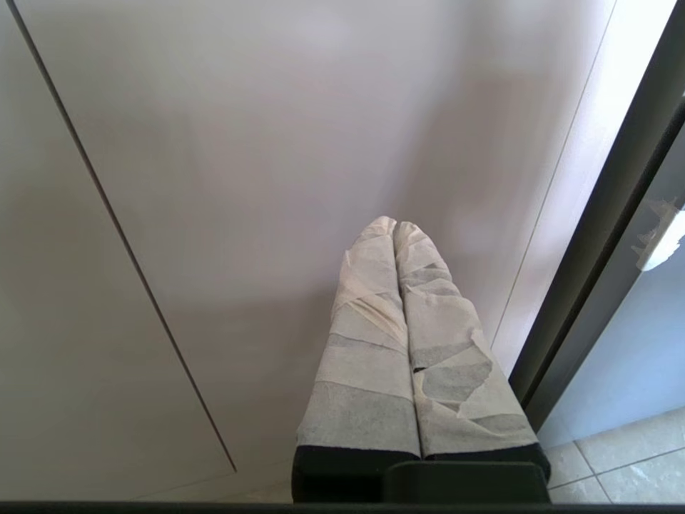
Q: Camera distance of the beige cabinet door at (252,143)?
A: 41.9 cm.
Q: Camera distance of the spot at pixel (256,447)?
A: 84.5 cm.
Q: Camera distance of the torn white sticker at (669,232)?
A: 52.7 cm.
Q: Camera distance of the spot at pixel (23,123)?
A: 35.9 cm.
Q: Camera distance of the spot at pixel (244,364)?
A: 65.6 cm.
